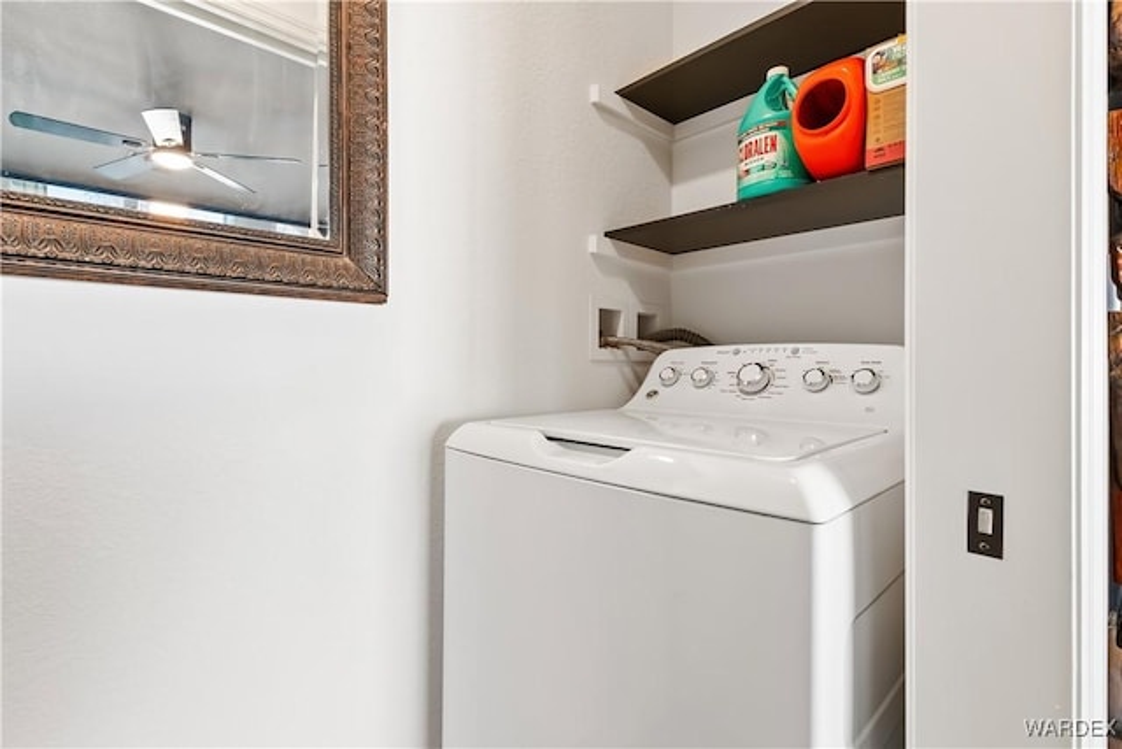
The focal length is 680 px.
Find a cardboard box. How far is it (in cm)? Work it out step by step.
Location: (886, 102)
Endpoints: (882, 165), (889, 39)
Size in the image = sqrt((889 - 882)^2 + (165 - 39)^2) = 126 px
Physical size: about 23.2 cm
Distance = focal length * physical size / size in the image = 680 * 23.2 / 126 = 125.2 cm
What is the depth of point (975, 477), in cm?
86.4
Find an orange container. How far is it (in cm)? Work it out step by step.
Location: (831, 120)
Endpoints: (824, 178), (837, 60)
Size in the image = sqrt((837 - 824)^2 + (178 - 60)^2) = 119 px
Physical size: about 23.5 cm
Distance = focal length * physical size / size in the image = 680 * 23.5 / 119 = 134.3 cm
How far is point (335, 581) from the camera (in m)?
1.288
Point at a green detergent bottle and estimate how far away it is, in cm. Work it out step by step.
Location: (768, 141)
Endpoints: (763, 193), (777, 65)
Size in the image = sqrt((777 - 763)^2 + (193 - 65)^2) = 129 px
Physical size: about 27.8 cm
Distance = focal length * physical size / size in the image = 680 * 27.8 / 129 = 146.5 cm
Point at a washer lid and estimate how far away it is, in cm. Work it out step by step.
Location: (696, 434)
Endpoints: (493, 423), (886, 430)
Size in the image = sqrt((886 - 493)^2 + (430 - 423)^2) = 393 px
Physical size: about 68.4 cm
Distance = focal length * physical size / size in the image = 680 * 68.4 / 393 = 118.4 cm
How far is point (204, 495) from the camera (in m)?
1.145
